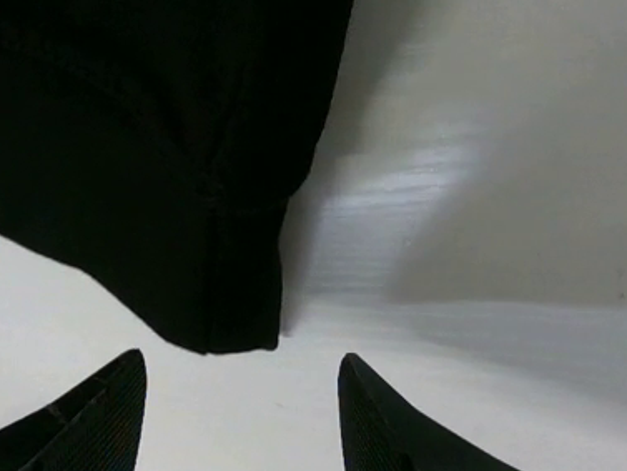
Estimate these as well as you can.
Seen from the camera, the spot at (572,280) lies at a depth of 13.4 centimeters.
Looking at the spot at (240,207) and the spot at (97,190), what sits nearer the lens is the spot at (240,207).
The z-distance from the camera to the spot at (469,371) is 15.9 centimeters.
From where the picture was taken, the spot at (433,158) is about 13.1 centimeters away.
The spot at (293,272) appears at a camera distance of 16.3 centimeters.
